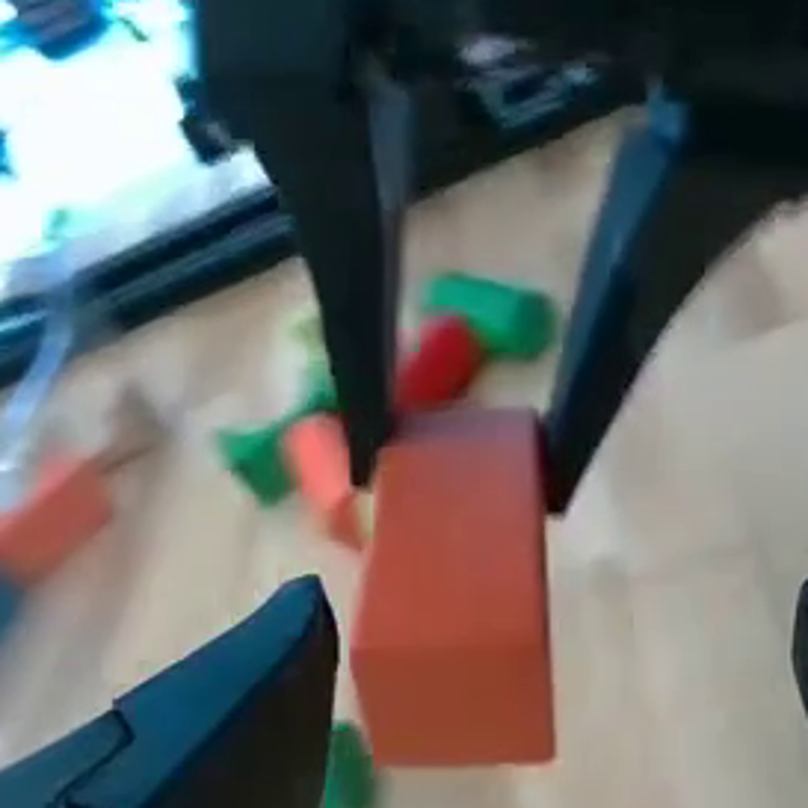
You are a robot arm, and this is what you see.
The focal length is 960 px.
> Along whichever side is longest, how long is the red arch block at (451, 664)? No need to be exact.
Around 62 mm, longest side.
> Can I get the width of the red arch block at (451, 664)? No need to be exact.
Something like 27 mm.
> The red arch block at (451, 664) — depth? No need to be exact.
Depth: 137 mm.
